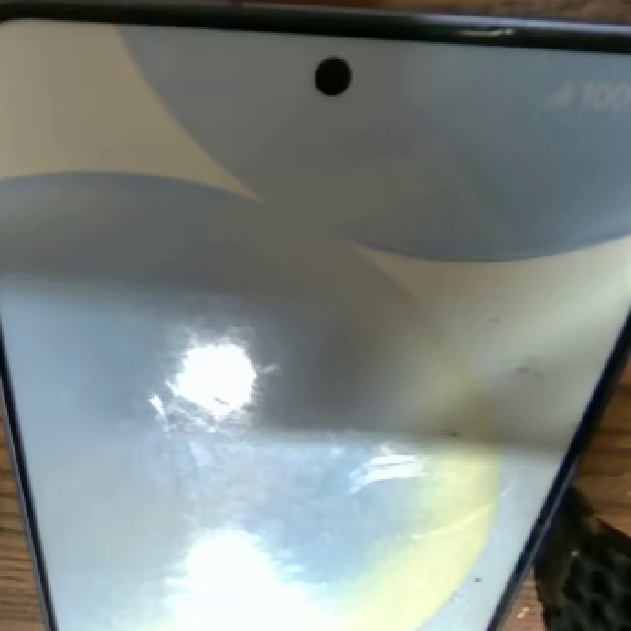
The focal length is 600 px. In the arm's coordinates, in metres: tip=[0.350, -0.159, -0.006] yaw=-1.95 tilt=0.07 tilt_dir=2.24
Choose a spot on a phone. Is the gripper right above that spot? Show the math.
Phone: at (328, 213)
Going straight down, the gripper lands at: (231, 541)
Gap right in the picture ~ 0.011 m
Gap up in the picture ~ 0.055 m
Picture right, in the arm's axes = (cos(yaw), sin(yaw)) = (cos(-1.95), sin(-1.95)) = (-0.370, -0.929)
Picture up, in the arm's axes = (-sin(yaw), cos(yaw)) = (0.929, -0.370)
Move = gap right * picture right + gap up * picture up = 0.011 * (-0.370, -0.929) + 0.055 * (0.929, -0.370) = (0.047, -0.031) m
New position = tip + move = (0.350, -0.159) + (0.047, -0.031) = (0.397, -0.190) m
Length of the move = sqrt(0.047**2 + (-0.031)**2) = 0.056 m
Lined up (within 0.02 m)? 0.056 >= 0.02, so no
